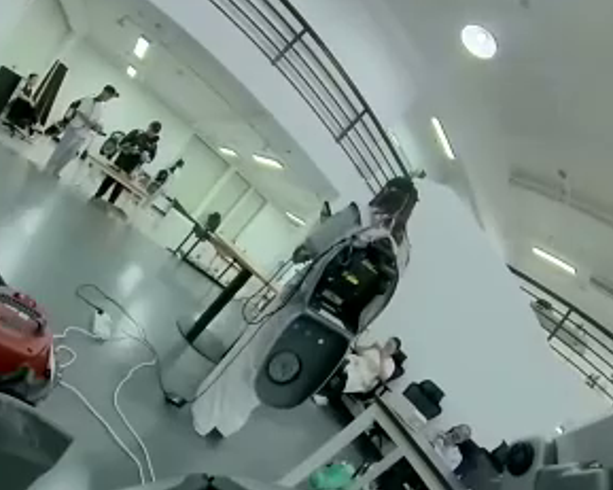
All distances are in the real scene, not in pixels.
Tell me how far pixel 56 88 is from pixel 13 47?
2903 millimetres

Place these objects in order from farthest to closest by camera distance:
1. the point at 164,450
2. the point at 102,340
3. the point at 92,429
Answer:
the point at 102,340, the point at 164,450, the point at 92,429

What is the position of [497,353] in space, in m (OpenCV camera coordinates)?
(2.392, 1.179, 3.750)

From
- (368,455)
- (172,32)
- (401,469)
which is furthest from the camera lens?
(172,32)

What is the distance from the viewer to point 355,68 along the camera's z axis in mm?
5123

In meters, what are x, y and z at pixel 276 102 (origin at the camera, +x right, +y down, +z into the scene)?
(-0.341, -2.013, 4.572)

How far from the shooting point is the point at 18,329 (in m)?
0.451

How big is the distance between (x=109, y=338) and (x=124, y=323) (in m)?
0.259

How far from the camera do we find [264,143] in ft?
19.537

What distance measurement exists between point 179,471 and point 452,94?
7.016 m

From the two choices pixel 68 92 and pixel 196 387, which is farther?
pixel 68 92

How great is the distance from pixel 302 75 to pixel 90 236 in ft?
12.215

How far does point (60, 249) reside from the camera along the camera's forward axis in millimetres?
1780

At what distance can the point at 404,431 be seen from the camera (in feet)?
4.121

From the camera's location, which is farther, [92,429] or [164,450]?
[164,450]

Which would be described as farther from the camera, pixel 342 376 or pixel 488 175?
pixel 488 175

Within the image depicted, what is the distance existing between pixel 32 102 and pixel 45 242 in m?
4.920

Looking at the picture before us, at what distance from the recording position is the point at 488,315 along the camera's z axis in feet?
13.247

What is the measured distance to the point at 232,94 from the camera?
4803mm

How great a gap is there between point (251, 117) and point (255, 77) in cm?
96.6

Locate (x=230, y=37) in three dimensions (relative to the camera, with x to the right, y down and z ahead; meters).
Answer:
(-0.820, -2.761, 3.966)

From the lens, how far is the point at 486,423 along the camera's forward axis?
332.5 centimetres

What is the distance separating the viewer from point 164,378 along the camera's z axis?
1496mm
